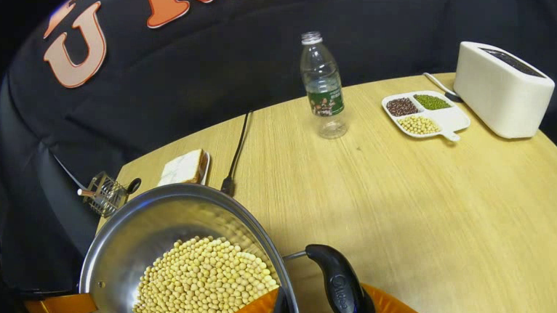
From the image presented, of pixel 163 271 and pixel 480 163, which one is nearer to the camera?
pixel 163 271

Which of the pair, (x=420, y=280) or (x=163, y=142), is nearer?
(x=420, y=280)

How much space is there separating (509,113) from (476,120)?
0.109m

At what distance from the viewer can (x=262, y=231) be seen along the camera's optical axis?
0.467 ft

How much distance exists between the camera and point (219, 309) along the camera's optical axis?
160 mm

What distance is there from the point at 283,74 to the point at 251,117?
157 millimetres

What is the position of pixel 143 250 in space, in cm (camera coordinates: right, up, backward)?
(-16.8, -11.7, -22.3)

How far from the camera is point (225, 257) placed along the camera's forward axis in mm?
200

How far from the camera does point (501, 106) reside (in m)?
0.259

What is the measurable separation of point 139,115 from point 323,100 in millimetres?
596

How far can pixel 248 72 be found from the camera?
22.96 inches

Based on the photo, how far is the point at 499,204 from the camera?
21.6 cm

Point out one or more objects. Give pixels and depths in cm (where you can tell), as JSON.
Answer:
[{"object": "water bottle", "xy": [322, 85]}, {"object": "white toaster", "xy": [501, 91], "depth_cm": 24.7}]

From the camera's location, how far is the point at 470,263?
0.180 m

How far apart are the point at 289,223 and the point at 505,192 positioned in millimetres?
349

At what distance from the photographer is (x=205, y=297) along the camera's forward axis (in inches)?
6.78

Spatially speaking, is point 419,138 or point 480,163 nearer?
point 480,163

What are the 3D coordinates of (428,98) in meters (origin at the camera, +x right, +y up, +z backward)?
(0.327, 0.163, -0.429)
